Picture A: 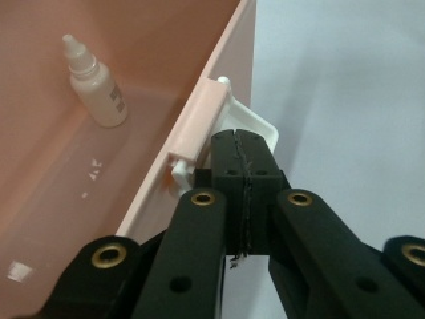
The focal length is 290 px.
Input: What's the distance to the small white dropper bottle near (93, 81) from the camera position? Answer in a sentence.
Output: The small white dropper bottle near (93, 81) appears at a camera distance of 8.4 inches.
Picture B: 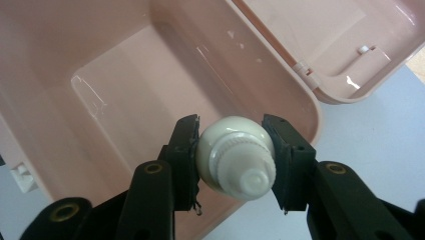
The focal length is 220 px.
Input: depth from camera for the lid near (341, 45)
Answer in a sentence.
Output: Looking through the camera, the lid near (341, 45) is about 7.2 inches away.
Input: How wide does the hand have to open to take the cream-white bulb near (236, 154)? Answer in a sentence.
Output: The breadth of the cream-white bulb near (236, 154) is about 1.1 inches.
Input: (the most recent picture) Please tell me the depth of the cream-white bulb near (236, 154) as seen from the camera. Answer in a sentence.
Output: The scene depth at the cream-white bulb near (236, 154) is 2.9 inches.
